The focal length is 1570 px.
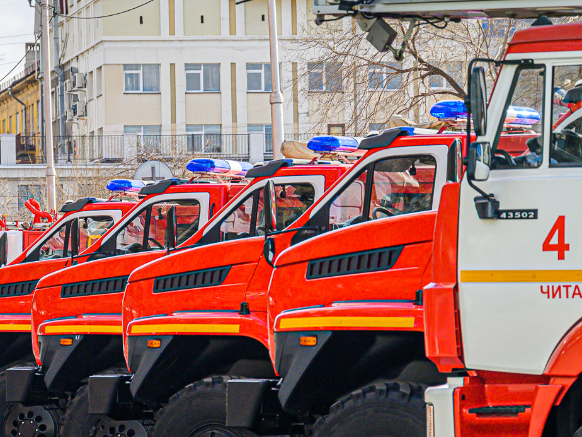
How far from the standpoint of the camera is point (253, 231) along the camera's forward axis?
12862 mm

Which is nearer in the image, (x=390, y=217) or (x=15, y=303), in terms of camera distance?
(x=390, y=217)

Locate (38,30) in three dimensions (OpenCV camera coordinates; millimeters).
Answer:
(-11722, -8718, 72577)

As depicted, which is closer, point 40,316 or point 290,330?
point 290,330

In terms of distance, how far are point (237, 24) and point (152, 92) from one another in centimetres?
463

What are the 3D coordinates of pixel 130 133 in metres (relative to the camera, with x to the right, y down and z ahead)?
(-6.71, -3.55, 65.51)

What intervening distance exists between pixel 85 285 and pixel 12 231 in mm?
6927

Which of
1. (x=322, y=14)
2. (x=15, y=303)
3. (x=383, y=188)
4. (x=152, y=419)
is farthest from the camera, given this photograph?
(x=15, y=303)

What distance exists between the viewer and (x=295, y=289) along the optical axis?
10568mm

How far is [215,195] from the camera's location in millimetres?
14500

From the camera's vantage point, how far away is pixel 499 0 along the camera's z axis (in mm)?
8795

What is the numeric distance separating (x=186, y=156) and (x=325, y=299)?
5051cm

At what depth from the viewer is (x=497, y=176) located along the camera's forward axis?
8390 millimetres

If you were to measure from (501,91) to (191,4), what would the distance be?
193 feet

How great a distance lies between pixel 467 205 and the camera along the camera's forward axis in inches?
334

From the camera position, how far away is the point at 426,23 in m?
9.96

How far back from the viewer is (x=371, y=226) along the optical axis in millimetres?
10249

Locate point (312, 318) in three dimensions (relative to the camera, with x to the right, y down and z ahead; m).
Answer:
(0.14, 0.65, 10.31)

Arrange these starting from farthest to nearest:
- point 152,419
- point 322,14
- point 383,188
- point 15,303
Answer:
point 15,303, point 152,419, point 383,188, point 322,14

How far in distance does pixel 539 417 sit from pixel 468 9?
2.33 metres

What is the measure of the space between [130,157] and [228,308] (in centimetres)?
5071

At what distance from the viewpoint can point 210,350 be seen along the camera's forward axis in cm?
1228

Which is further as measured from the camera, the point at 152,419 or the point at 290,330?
the point at 152,419
